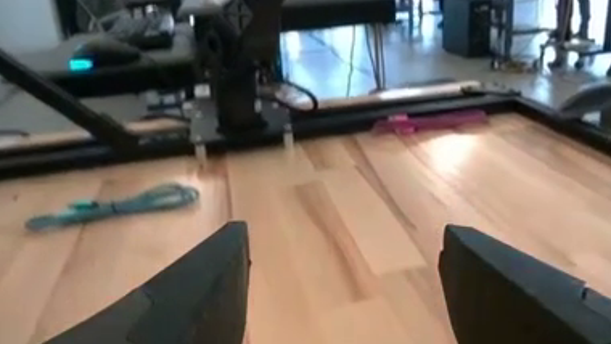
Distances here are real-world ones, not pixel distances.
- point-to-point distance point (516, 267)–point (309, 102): 0.644 meters
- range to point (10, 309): 0.374 meters
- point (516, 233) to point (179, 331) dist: 0.402 meters
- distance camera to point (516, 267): 0.084 meters
